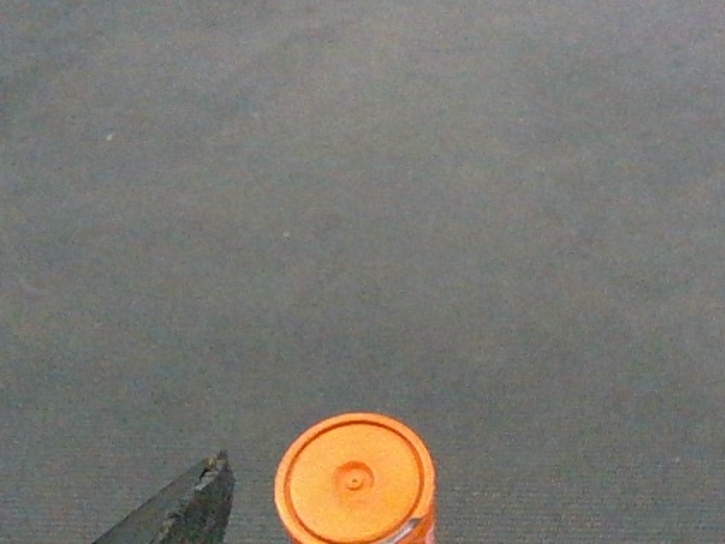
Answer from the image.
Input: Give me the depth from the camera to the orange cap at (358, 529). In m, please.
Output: 0.183 m
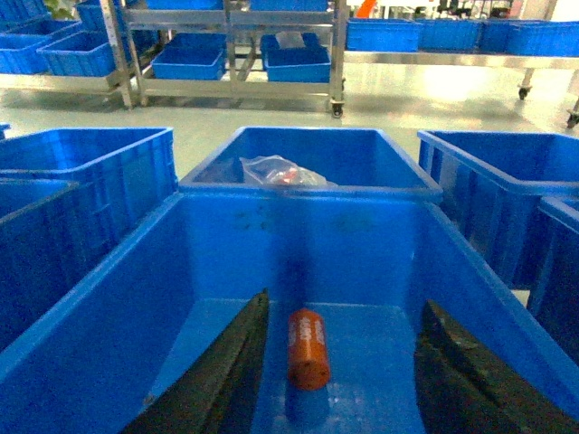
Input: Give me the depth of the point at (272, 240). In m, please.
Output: 0.468 m
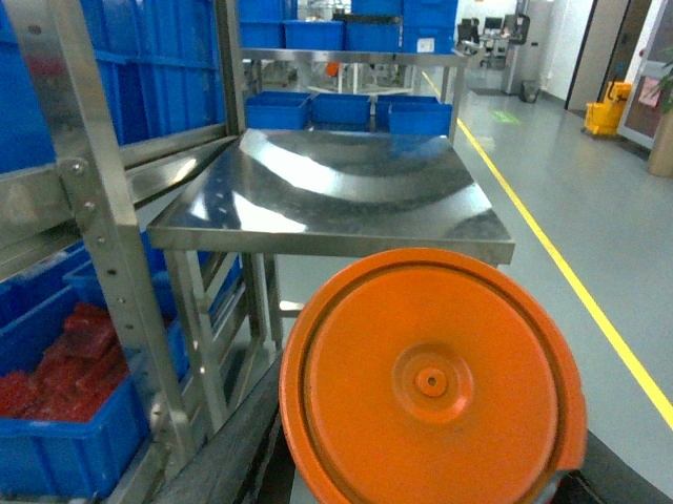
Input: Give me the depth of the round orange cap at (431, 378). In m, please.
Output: 0.067 m
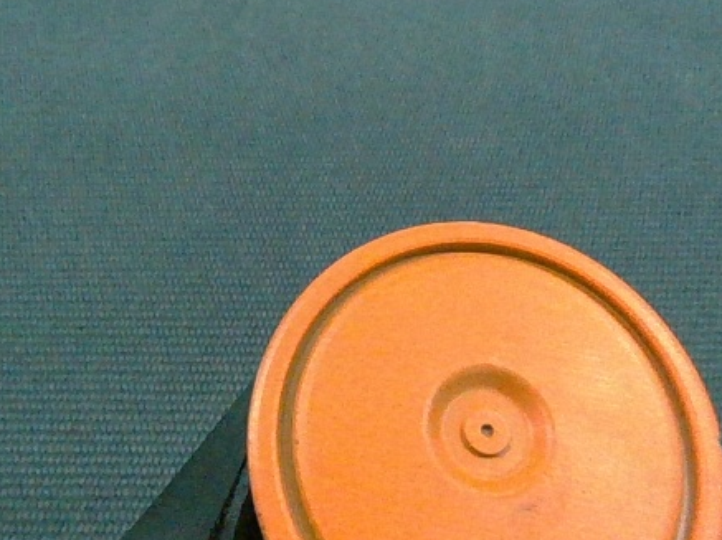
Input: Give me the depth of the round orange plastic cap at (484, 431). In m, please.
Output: 0.070 m
